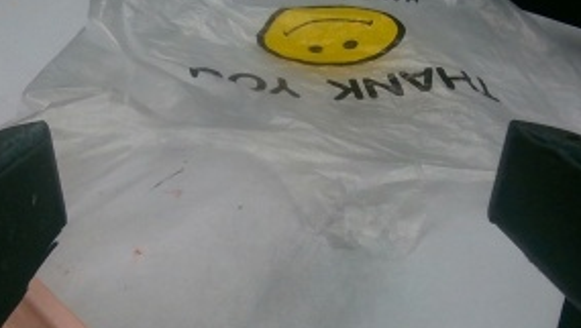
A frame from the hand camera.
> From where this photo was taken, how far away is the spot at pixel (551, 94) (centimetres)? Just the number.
35.9
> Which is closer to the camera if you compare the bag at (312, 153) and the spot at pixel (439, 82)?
bag at (312, 153)
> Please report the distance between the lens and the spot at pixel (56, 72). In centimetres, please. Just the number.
31.5
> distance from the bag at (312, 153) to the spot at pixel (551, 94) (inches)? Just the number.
8.2
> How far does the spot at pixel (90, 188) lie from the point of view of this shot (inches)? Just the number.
9.5
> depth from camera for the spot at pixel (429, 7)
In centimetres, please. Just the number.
44.0
